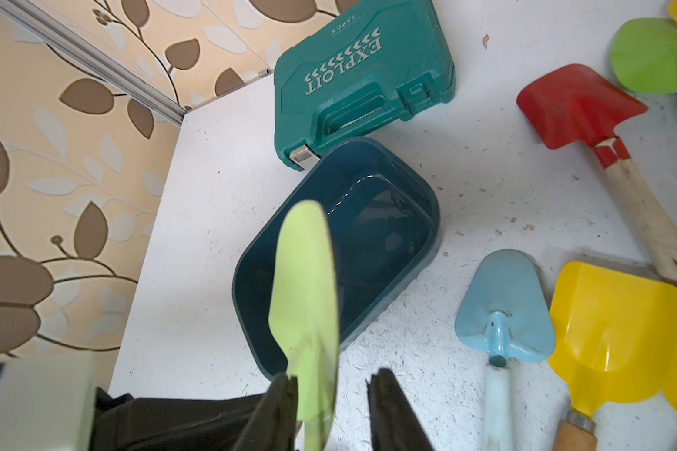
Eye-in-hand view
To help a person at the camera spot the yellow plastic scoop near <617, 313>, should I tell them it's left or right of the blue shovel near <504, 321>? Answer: Right
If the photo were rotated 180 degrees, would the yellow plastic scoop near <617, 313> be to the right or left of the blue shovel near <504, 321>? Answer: Left
